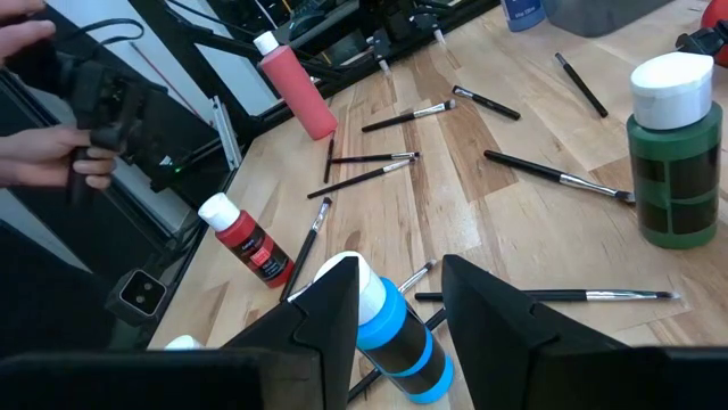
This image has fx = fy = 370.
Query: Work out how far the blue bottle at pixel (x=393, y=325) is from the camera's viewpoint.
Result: around 16.9 centimeters
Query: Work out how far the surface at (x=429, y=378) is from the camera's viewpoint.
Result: around 19.2 centimeters
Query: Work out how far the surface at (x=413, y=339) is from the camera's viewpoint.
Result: around 17.8 centimeters
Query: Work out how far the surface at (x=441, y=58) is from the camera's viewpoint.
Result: around 57.7 centimeters
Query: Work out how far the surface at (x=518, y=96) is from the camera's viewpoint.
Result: around 38.8 centimeters
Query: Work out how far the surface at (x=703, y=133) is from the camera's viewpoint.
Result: around 15.5 centimeters
